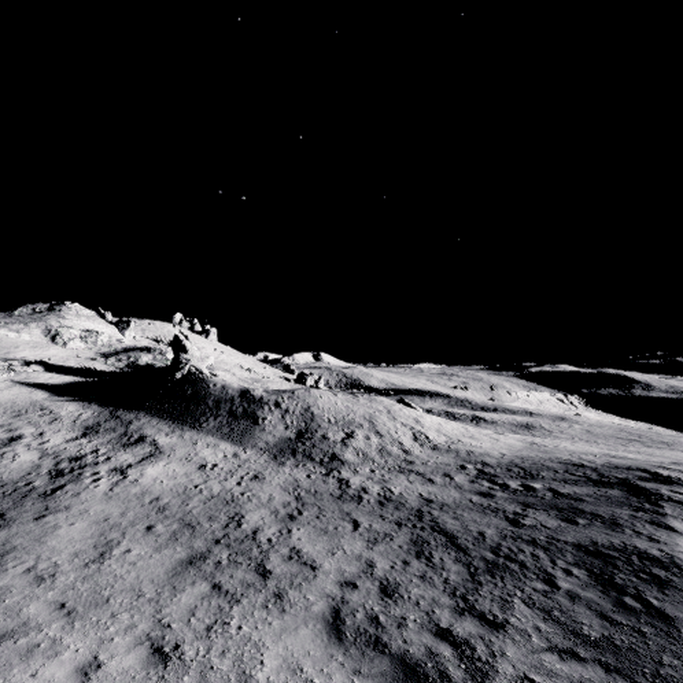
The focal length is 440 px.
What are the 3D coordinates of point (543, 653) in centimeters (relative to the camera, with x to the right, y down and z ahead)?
(326, 510, 795)

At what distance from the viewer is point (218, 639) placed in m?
7.81

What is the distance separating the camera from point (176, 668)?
7016 millimetres

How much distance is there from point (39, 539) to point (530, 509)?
14.3m

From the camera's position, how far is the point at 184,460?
20087 millimetres

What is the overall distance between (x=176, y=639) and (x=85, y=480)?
11.3 metres

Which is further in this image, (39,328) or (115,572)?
(39,328)

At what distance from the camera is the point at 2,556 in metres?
10.3

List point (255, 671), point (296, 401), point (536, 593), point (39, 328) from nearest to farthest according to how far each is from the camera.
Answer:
point (255, 671) < point (536, 593) < point (296, 401) < point (39, 328)

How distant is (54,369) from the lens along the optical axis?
3570 cm

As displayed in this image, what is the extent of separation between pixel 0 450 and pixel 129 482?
7922 millimetres

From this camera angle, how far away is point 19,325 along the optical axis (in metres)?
43.7

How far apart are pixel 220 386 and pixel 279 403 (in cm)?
532

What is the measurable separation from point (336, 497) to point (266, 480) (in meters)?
3.19

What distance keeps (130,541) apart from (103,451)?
1060cm

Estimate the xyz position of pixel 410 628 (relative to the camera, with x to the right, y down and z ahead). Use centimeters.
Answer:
(119, 515, 848)

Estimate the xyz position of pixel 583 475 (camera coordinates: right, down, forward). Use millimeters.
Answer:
(9546, 5282, 18879)

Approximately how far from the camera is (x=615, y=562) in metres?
10.9

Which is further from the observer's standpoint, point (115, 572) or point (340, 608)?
point (115, 572)

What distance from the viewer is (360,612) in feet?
29.3

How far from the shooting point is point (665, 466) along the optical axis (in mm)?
20408

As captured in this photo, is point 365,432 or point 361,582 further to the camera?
point 365,432

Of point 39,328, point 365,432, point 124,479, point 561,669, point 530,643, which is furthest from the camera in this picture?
point 39,328
